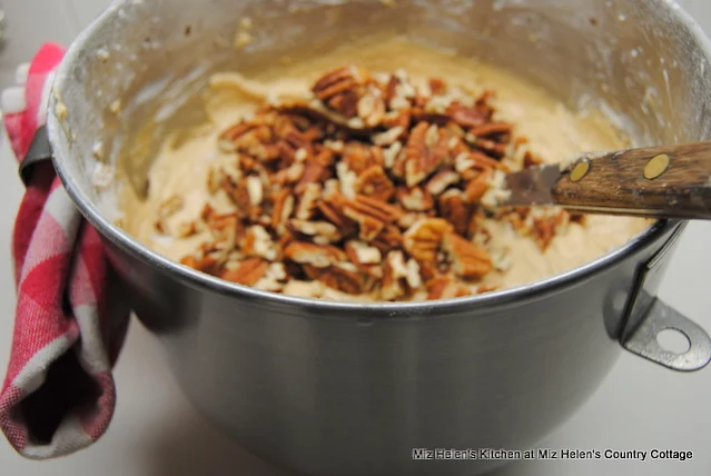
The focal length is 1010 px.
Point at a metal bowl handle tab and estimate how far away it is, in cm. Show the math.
Location: (36, 154)
Endpoints: (22, 182), (46, 127)
Size in pixels = √((46 − 22)² + (182 − 127)²) = 60 px
Physical size ≈ 2.0 cm
Distance = focal length × physical size ÷ size in pixels = 1010 × 2.0 ÷ 60 = 33.7 cm
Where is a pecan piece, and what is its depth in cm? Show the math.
Location: (314, 254)
Endpoints: (284, 250), (346, 258)
Size in pixels = √((346 − 284)² + (258 − 250)²) = 63 px
Physical size ≈ 2.3 cm
Distance = focal length × physical size ÷ size in pixels = 1010 × 2.3 ÷ 63 = 36.9 cm
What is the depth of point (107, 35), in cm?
35.7
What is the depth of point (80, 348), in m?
0.33
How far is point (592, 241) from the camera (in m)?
0.38
